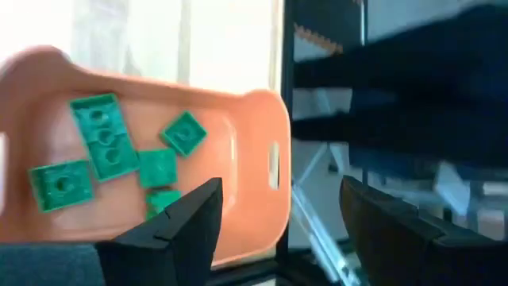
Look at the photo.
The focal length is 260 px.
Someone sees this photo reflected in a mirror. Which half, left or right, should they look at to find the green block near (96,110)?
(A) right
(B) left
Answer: A
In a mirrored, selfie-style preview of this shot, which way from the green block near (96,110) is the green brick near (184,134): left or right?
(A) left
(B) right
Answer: A
